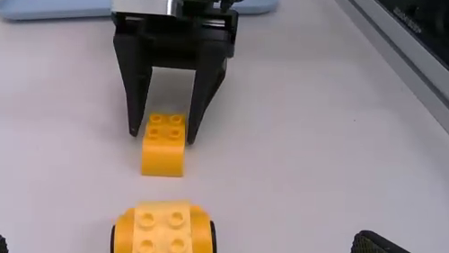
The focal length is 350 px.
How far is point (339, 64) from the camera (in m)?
0.375
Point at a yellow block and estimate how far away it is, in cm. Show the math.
Pixel: (163, 141)
Opposite edges: (162, 176), (165, 115)
Size in pixels = √((165 − 162)² + (176 − 115)²) = 61 px
True size ≈ 4.9 cm
Depth = focal length × true size ÷ size in pixels = 350 × 4.9 ÷ 61 = 28.1 cm
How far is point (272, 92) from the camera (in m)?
0.340
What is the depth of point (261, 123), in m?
0.309
